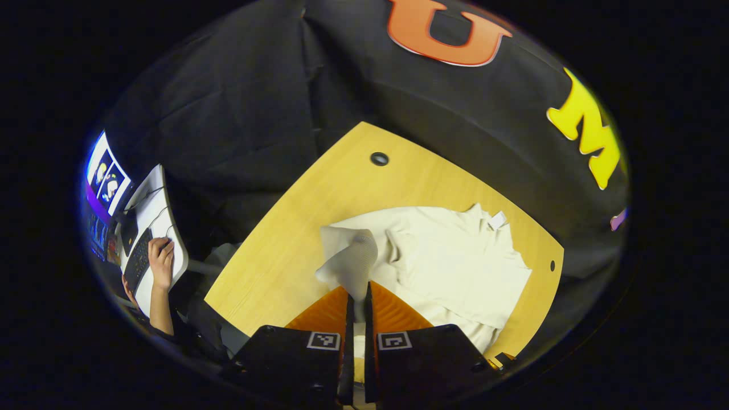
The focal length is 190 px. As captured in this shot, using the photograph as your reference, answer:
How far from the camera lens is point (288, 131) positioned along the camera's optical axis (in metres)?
0.645

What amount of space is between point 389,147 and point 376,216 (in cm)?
26.1

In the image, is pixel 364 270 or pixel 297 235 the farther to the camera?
pixel 297 235

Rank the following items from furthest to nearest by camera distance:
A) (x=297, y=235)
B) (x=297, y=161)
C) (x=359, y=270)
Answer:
(x=297, y=161), (x=297, y=235), (x=359, y=270)

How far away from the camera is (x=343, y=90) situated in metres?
0.484

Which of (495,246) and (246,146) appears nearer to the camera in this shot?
(495,246)

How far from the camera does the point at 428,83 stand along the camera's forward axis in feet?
1.052

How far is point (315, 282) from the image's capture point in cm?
31.6

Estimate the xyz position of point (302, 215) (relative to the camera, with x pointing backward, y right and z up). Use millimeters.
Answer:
(-383, -135, -16)

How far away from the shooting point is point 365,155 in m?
0.482

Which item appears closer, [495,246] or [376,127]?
[495,246]

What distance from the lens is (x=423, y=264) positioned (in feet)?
1.163

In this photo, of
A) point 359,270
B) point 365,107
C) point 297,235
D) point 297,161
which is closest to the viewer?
point 359,270

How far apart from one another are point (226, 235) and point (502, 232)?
1530 millimetres

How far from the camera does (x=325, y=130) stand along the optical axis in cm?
69.8

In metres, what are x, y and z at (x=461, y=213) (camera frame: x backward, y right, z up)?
(-0.414, 0.245, -0.011)

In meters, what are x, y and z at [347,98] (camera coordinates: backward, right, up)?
(-0.508, -0.054, 0.426)

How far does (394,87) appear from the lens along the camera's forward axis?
0.377m

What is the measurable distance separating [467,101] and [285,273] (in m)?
0.592

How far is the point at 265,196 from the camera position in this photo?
966mm

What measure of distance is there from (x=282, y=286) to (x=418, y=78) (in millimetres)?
613

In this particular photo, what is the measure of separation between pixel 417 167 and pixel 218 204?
3.440ft

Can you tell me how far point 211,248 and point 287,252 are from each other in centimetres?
119.1
